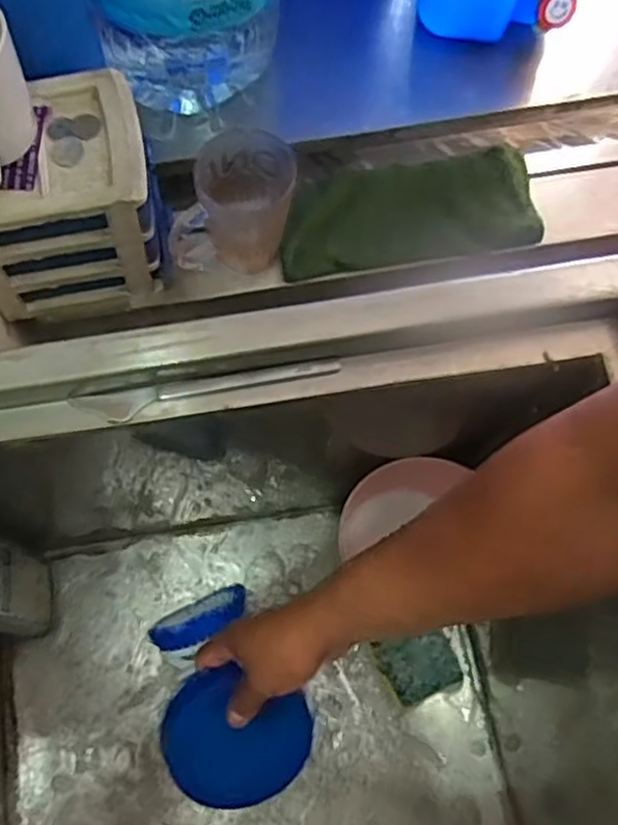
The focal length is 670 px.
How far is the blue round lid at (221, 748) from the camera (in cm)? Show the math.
Opposite edges: (159, 736), (313, 736)
Real span ≈ 12.4 cm
Span in the image = 313 − 159 = 154 px
Depth = focal length × real span ÷ span in the image = 670 × 12.4 ÷ 154 = 53.9 cm
